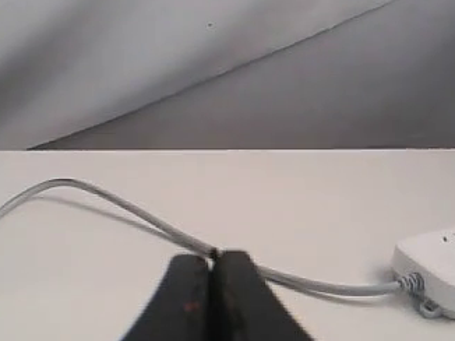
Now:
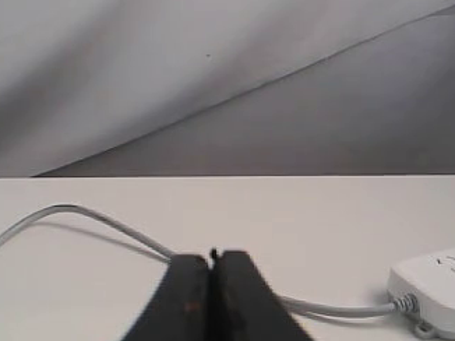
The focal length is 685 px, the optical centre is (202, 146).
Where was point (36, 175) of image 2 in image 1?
[33, 147]
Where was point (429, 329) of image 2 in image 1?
[434, 308]
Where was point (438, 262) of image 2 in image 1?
[444, 239]
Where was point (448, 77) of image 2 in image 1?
[454, 48]
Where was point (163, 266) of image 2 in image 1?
[164, 242]
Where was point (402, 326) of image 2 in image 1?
[407, 304]
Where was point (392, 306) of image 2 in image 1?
[397, 285]
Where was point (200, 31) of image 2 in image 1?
[201, 0]
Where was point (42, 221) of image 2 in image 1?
[40, 195]
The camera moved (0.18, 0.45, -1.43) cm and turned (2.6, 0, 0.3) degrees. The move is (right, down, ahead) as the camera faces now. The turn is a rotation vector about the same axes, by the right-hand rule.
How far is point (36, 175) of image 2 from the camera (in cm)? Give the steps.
In image 1: (33, 147)
Lens distortion: small
Without the rotation = (33, 147) rotated by (-2.6, 0, -0.3) degrees = (33, 179)
Shift in y = 179 - 175 = 4 px, too small to triangulate
Estimated depth ~ 95.7 cm
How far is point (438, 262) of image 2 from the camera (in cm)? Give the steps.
In image 1: (444, 239)
Lens distortion: small
Without the rotation = (444, 239) rotated by (-2.6, 0, -0.3) degrees = (446, 270)
Shift in x = 446 - 438 = 8 px, too small to triangulate
Estimated depth ~ 53.9 cm
